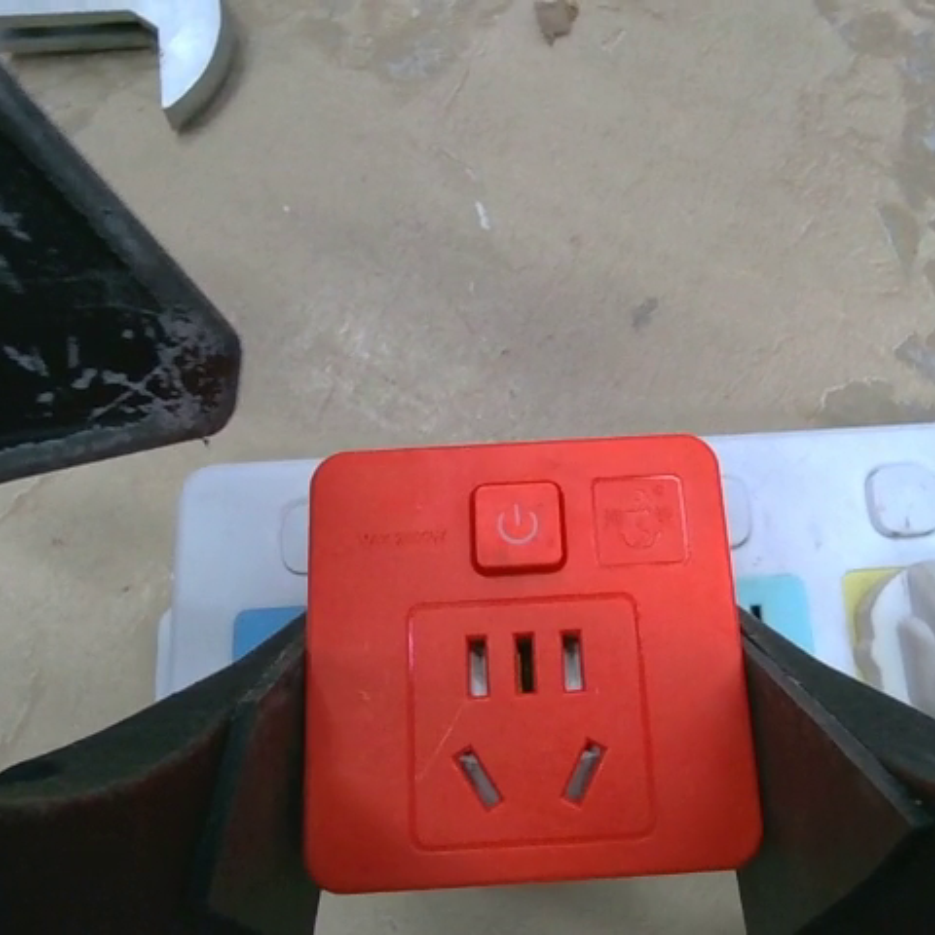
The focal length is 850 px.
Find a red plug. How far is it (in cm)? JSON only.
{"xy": [534, 750], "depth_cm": 10.8}
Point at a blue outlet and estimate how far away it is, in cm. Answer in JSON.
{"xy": [770, 593], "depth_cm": 17.5}
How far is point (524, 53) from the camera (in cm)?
25.2
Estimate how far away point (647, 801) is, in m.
0.107
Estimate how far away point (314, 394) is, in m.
0.218
